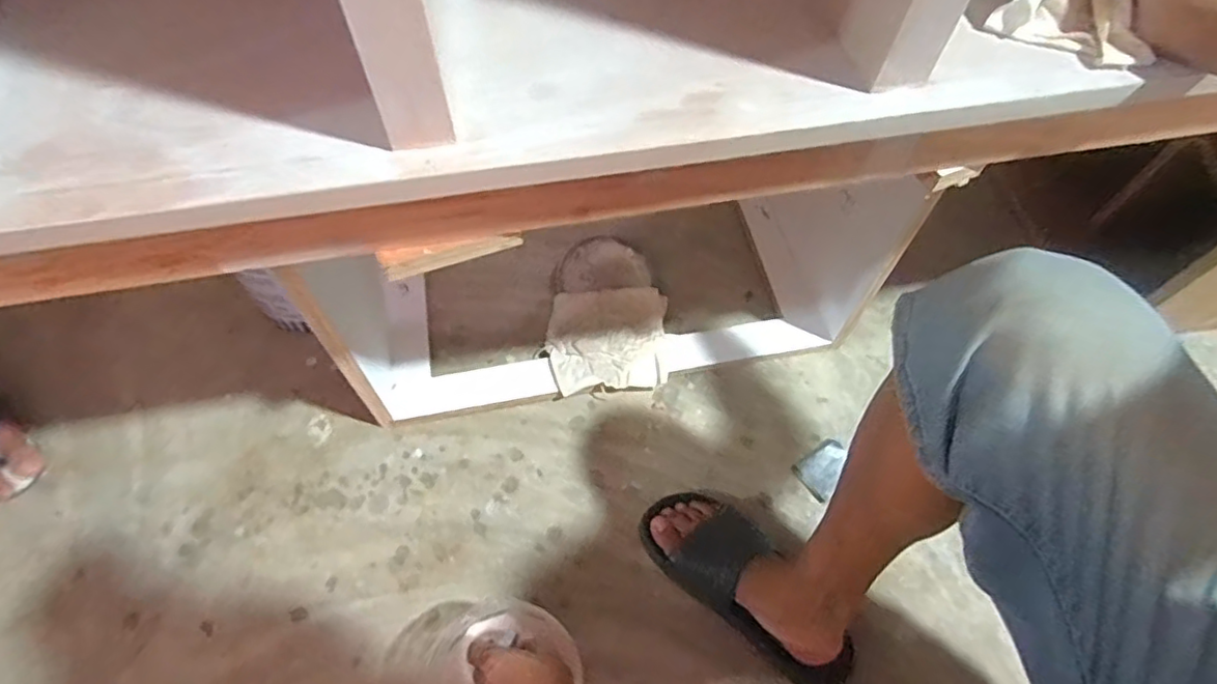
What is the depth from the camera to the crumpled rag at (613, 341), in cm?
88.3
